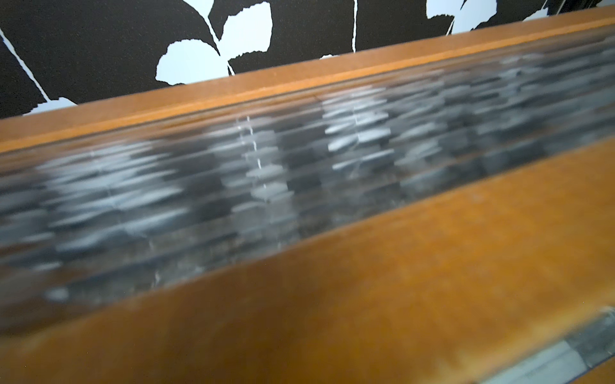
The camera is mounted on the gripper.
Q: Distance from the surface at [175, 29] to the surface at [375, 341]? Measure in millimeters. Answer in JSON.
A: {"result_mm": 335}
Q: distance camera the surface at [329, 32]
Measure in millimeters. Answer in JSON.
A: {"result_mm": 315}
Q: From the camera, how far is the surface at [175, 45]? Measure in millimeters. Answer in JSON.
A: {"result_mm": 263}
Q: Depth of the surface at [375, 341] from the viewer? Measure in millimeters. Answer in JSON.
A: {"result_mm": 58}
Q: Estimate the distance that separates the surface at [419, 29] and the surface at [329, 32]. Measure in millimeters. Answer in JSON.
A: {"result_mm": 158}
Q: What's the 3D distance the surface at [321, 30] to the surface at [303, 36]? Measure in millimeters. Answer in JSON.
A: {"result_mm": 27}
